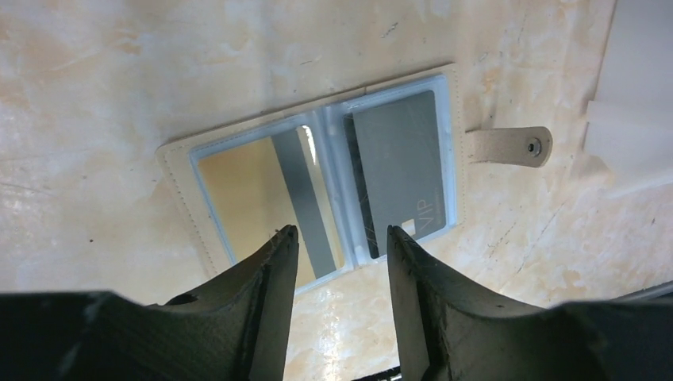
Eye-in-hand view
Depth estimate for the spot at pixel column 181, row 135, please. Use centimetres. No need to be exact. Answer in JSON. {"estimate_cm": 15}
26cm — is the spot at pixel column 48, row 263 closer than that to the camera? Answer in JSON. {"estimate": true}
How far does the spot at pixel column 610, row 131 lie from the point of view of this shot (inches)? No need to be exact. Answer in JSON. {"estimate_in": 9}
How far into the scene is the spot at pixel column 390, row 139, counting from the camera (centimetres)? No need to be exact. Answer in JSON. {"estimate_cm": 18}
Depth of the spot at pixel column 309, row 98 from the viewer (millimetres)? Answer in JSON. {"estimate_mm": 166}
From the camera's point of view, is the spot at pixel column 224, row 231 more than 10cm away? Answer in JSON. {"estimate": true}
